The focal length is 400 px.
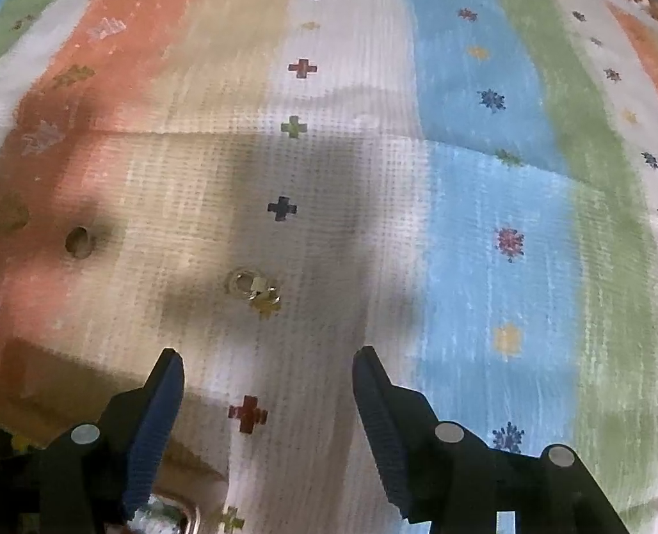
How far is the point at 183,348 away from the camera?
190 mm

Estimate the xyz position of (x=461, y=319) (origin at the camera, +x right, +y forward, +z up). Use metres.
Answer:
(0.073, 0.206, -0.028)

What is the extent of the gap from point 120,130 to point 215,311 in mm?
148

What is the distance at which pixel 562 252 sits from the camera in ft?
0.74

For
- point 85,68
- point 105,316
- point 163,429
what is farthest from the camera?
point 85,68

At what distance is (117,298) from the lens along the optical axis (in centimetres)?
19.5

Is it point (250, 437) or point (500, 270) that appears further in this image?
point (500, 270)

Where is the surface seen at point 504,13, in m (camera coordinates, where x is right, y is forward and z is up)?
(0.191, 0.313, 0.255)

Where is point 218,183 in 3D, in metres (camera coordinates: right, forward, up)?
(-0.065, 0.223, 0.050)

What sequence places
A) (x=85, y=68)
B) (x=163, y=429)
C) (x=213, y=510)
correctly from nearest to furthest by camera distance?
(x=163, y=429)
(x=213, y=510)
(x=85, y=68)

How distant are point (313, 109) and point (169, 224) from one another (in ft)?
0.39

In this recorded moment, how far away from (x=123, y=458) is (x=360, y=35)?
12.31 inches

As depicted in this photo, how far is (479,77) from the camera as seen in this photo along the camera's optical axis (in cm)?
26.9

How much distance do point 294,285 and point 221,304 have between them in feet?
0.13

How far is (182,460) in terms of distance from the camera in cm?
17.3

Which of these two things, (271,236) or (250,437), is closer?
(250,437)

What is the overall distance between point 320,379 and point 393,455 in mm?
110

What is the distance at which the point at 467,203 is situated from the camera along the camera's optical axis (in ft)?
0.74

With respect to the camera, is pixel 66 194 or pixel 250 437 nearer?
pixel 250 437

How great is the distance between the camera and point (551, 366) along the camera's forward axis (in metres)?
0.20

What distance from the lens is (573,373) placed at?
20.2 centimetres

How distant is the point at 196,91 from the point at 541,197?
247 millimetres

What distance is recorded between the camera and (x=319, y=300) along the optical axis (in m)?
0.20
